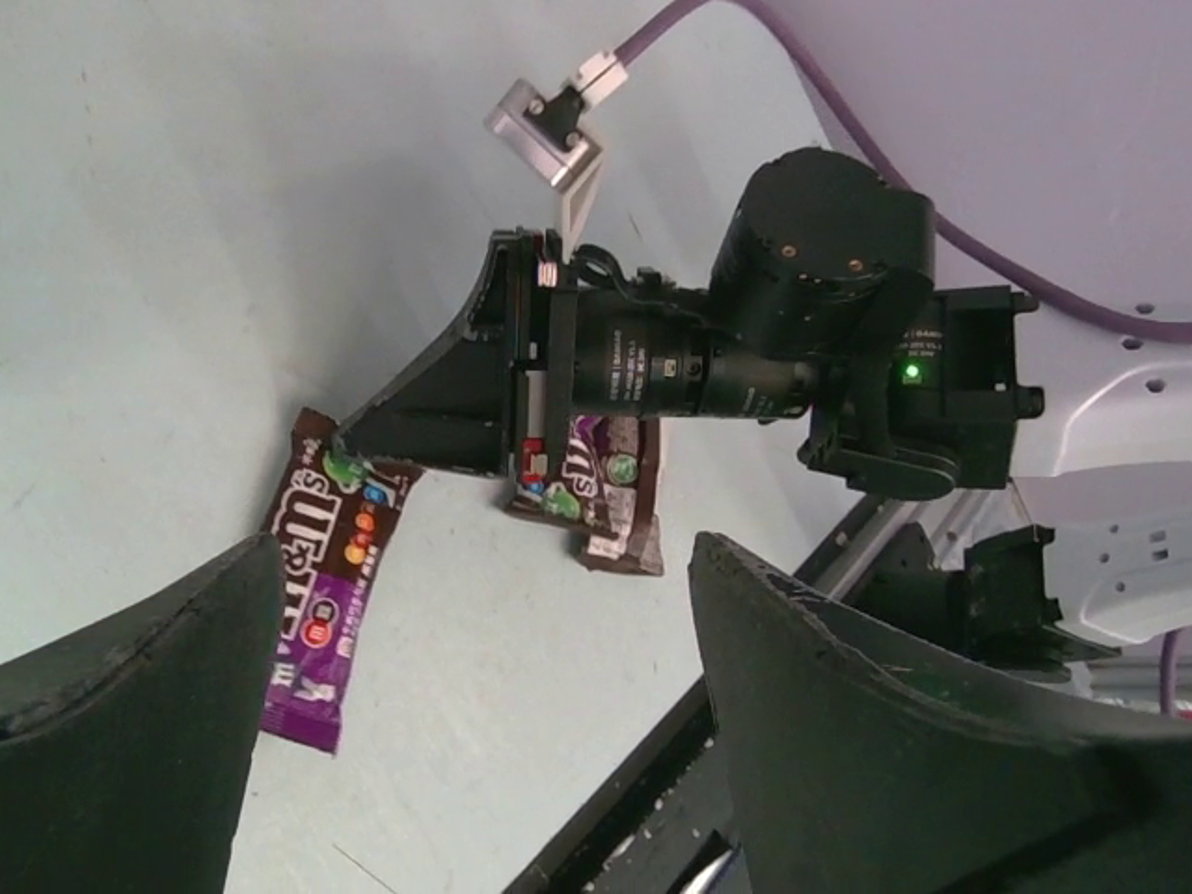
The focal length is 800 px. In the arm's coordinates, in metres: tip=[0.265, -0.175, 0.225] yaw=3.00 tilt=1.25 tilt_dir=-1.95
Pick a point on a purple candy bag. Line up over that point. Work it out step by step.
Purple candy bag: at (339, 501)
Going straight down, the gripper lands at: (183, 627)
Gap right in the picture ≈ 0.057 m
Gap up in the picture ≈ 0.056 m
Picture right, in the arm's axes = (cos(yaw), sin(yaw)) = (cos(3.00), sin(3.00)) = (-0.990, 0.141)
Picture up, in the arm's axes = (-sin(yaw), cos(yaw)) = (-0.141, -0.990)
Move = gap right × picture right + gap up × picture up = 0.057 × (-0.990, 0.141) + 0.056 × (-0.141, -0.990) = (-0.064, -0.047) m
New position = tip + move = (0.265, -0.175) + (-0.064, -0.047) = (0.201, -0.222) m
Distance to move = √((-0.064)² + (-0.047)²) = 0.079 m
Lined up before moving (within 0.02 m)? 0.079 ≥ 0.02, so no
